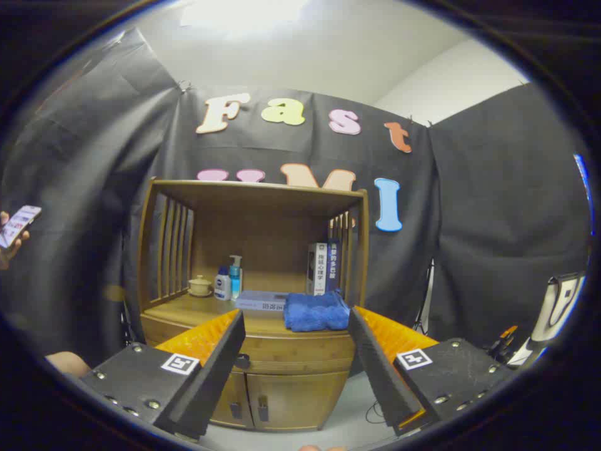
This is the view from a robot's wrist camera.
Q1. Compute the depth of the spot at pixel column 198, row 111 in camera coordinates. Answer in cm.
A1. Roughly 90.7 centimeters from the viewpoint.

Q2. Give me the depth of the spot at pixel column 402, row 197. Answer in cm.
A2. Depth: 105.9 centimeters.

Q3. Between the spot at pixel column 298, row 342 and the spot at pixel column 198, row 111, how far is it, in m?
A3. roughly 1.328 meters

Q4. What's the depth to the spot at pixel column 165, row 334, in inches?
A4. 13.6 inches or so.

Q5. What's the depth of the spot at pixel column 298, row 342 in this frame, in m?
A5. 0.383 meters.

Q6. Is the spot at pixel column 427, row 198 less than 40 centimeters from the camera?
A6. nope

